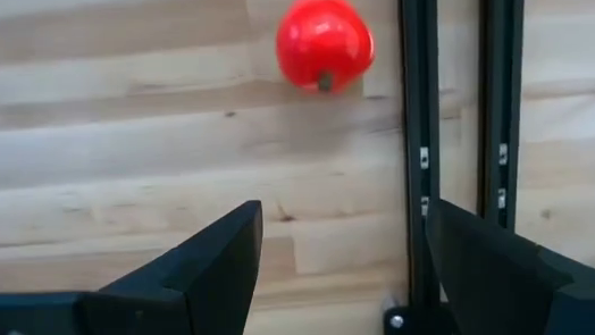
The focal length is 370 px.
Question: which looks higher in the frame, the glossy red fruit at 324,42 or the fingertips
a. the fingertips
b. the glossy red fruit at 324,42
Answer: b. the glossy red fruit at 324,42

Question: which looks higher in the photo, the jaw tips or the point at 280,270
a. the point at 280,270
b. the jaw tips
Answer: b. the jaw tips

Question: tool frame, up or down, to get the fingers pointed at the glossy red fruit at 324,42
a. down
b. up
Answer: b. up

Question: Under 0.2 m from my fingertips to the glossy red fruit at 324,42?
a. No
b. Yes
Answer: b. Yes

